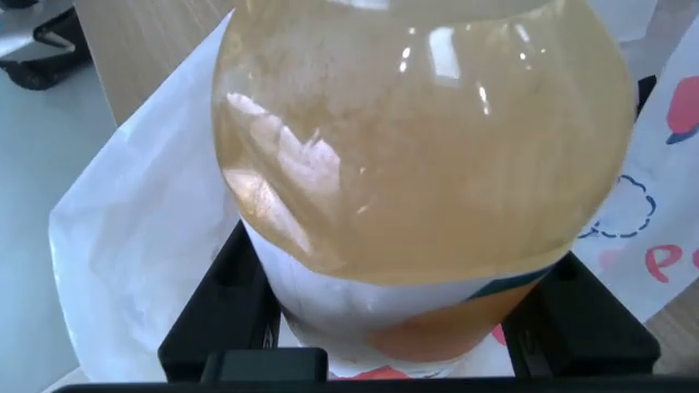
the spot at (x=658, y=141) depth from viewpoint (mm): 163
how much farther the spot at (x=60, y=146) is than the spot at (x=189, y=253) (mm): 1089
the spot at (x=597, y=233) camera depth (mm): 179
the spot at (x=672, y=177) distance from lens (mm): 159
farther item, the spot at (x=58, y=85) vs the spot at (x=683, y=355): spot at (x=58, y=85)
